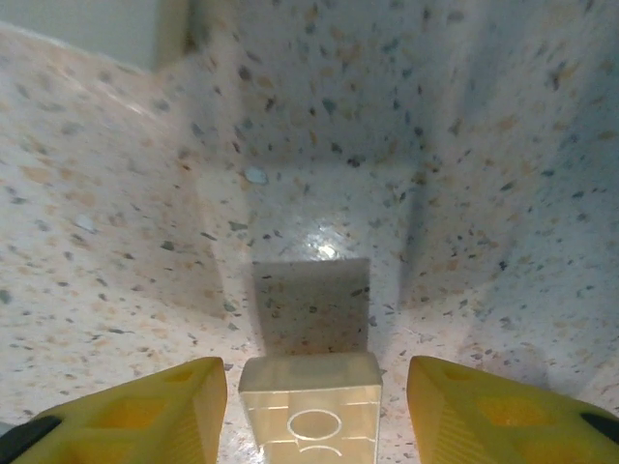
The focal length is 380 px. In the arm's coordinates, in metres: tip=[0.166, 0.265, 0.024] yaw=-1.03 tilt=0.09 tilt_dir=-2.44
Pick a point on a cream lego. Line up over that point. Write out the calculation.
Cream lego: at (309, 416)
Where the gripper would land: (316, 376)
Gap right in the image ≈ -0.002 m
Gap up in the image ≈ -0.007 m
Image right, in the arm's axes = (cos(yaw), sin(yaw)) = (cos(-1.03), sin(-1.03)) = (0.515, -0.857)
Image up, in the arm's axes = (-sin(yaw), cos(yaw)) = (0.857, 0.515)
Move = gap right · image right + gap up · image up = -0.002 · (0.515, -0.857) + (-0.007) · (0.857, 0.515) = (-0.007, -0.002) m
New position = tip + move = (0.166, 0.265) + (-0.007, -0.002) = (0.159, 0.263) m
Length of the move = √((-0.007)² + (-0.002)²) = 0.007 m
Lined up already (within 0.02 m)? 0.007 < 0.02, so yes
